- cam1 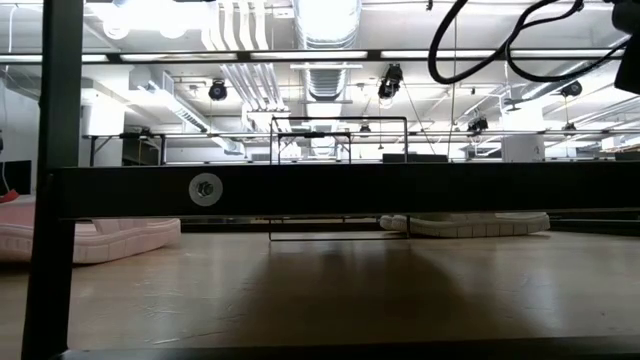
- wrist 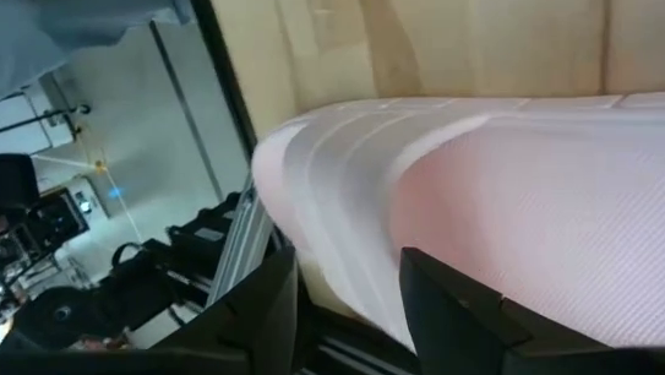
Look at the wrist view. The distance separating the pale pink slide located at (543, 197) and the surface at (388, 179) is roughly 59 millimeters.
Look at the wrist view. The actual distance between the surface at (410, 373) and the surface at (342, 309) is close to 63 millimeters.
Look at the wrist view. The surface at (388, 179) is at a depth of 132 millimeters.
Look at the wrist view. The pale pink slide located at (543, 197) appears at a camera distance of 145 millimeters.
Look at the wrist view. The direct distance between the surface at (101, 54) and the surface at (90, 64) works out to 244 millimeters.
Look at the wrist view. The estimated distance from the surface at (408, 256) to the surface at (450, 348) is 27 millimeters.
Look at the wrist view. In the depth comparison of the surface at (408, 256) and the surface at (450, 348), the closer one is the surface at (450, 348).
